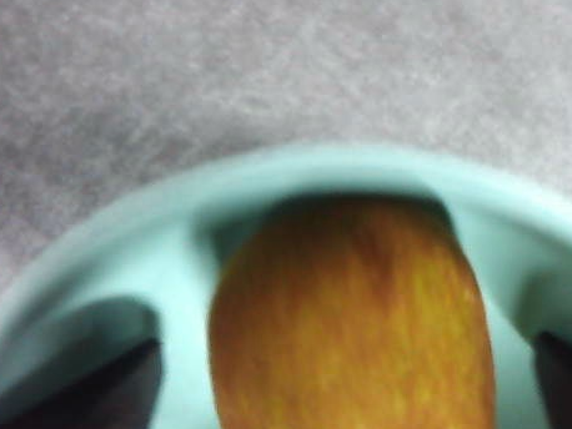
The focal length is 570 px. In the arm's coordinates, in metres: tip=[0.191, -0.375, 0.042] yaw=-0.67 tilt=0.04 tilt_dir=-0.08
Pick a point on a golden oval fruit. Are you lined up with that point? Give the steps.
Golden oval fruit: pixel (354, 354)
Going straight down, the gripper lands at: (356, 351)
Offset right in the picture ~ -0.001 m
Offset up in the picture ~ 0.018 m
Picture right, in the arm's axes = (cos(yaw), sin(yaw)) = (cos(-0.67), sin(-0.67)) = (0.784, -0.621)
Picture up, in the arm's axes = (-sin(yaw), cos(yaw)) = (0.621, 0.784)
Move = offset right * picture right + offset up * picture up = -0.001 * (0.784, -0.621) + 0.018 * (0.621, 0.784) = (0.010, 0.015) m
Goal = tip + move = (0.191, -0.375) + (0.010, 0.015) = (0.201, -0.360) m
Length of the move = sqrt(0.010**2 + 0.015**2) = 0.018 m
Lined up (within 0.02 m)? 0.018 < 0.02, so yes
